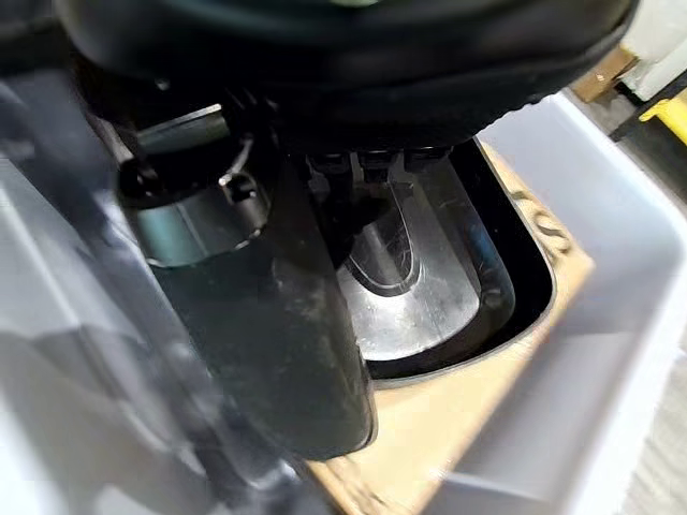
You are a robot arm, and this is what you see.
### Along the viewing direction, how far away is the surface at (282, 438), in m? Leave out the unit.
0.096

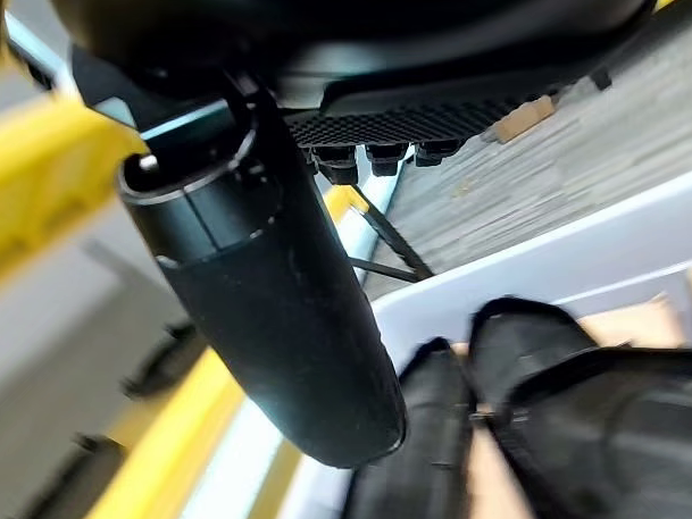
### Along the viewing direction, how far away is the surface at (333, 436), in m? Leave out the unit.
0.093

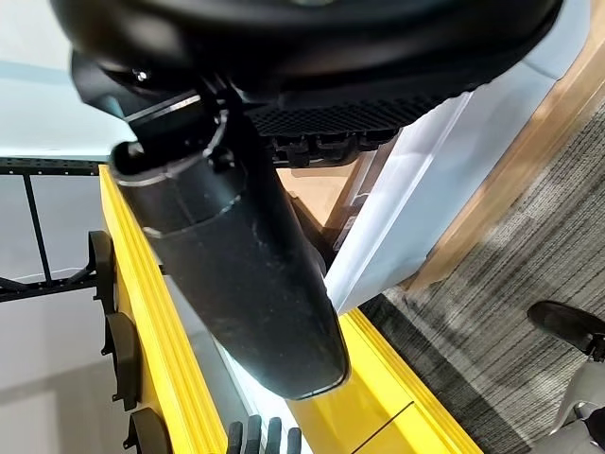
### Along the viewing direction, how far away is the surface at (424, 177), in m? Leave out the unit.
0.313

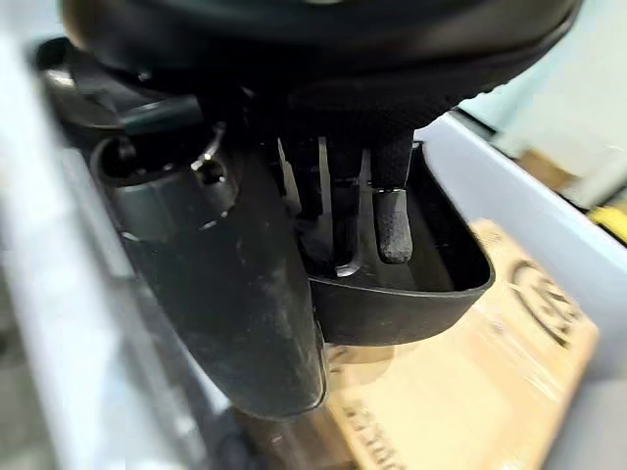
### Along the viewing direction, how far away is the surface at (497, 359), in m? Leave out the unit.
0.186

